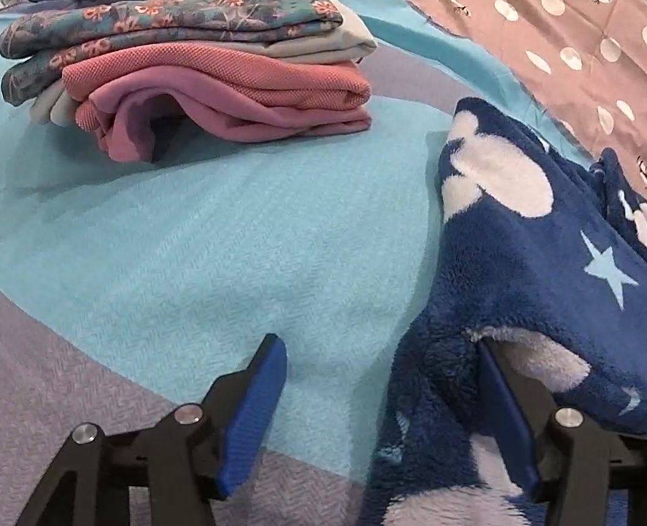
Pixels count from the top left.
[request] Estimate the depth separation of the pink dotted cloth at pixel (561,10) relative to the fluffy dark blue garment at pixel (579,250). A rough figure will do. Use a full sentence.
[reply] Seen from the camera, the pink dotted cloth at pixel (561,10) lies further off than the fluffy dark blue garment at pixel (579,250) by about 500 mm.
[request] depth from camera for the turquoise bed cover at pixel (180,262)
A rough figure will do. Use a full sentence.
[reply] The depth of the turquoise bed cover at pixel (180,262) is 150 mm.
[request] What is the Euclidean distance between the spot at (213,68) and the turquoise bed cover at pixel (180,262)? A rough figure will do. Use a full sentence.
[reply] The 3D distance between the spot at (213,68) and the turquoise bed cover at pixel (180,262) comes to 108 mm.
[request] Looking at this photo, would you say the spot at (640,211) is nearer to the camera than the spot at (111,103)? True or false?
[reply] False.
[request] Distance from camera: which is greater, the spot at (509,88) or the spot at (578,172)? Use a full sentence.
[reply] Out of the spot at (509,88) and the spot at (578,172), the one further from the camera is the spot at (509,88).
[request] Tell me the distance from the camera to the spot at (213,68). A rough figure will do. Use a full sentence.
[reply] From where the picture was taken, the spot at (213,68) is about 181 mm away.
